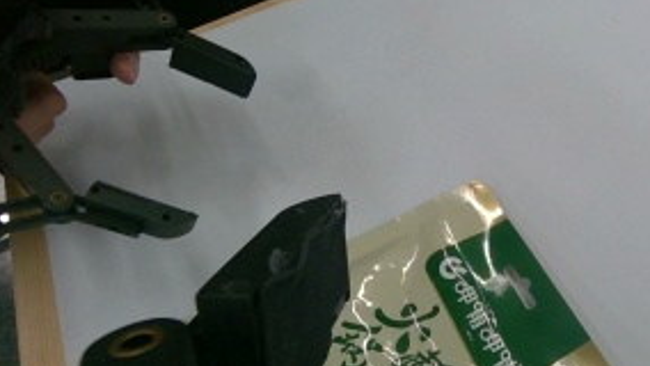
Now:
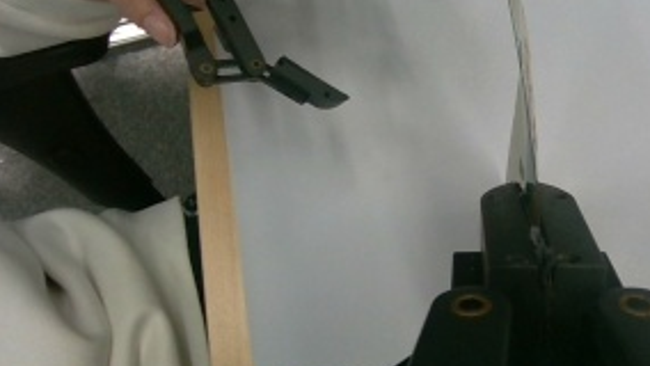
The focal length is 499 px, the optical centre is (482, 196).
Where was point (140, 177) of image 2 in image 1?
out of view
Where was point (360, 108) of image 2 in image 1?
[223, 230]
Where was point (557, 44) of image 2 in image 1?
[436, 111]
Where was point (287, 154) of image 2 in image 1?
[138, 302]
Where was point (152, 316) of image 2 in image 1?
out of view
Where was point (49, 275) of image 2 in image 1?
out of view
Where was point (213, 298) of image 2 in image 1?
out of view
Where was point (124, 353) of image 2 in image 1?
out of view
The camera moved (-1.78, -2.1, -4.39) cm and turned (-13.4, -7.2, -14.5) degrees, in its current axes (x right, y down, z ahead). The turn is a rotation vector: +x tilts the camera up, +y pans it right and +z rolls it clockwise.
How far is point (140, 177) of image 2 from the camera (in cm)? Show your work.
Match in image 1: out of view, so can't triangulate
Depth ≈ 51.8 cm
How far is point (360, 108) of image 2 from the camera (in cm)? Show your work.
Match in image 1: (223, 230)
Lens distortion: small
With the camera's turn undone = (223, 230) rotated by (13.4, 7.2, 14.5) degrees = (307, 58)
Shift in x = 307 − 360 = -53 px
Pixels from centre = 307 − 482 = -175 px
Depth = (focal length × move right − pixels from centre × move ahead) / shift = (499 × (-1.78) − (-175) × (-4.39)) / (-53) = (-888.22 − 768.25) / (-53) = -1656.47 / (-53) = 31.3 cm
